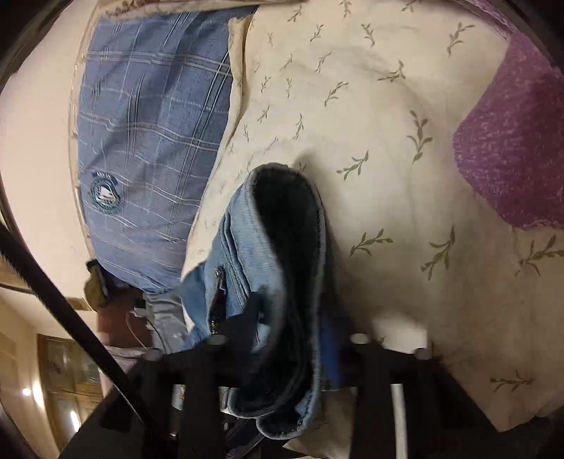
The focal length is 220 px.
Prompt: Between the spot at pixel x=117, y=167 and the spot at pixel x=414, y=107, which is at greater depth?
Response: the spot at pixel x=117, y=167

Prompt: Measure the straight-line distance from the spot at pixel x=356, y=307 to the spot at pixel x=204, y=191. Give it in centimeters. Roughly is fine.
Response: 45 centimetres

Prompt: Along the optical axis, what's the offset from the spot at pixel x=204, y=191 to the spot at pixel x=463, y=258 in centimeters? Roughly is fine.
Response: -41 centimetres

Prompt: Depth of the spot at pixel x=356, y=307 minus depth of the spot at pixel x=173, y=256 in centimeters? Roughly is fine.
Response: -54 centimetres

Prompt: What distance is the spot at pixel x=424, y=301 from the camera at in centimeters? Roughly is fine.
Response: 8 centimetres

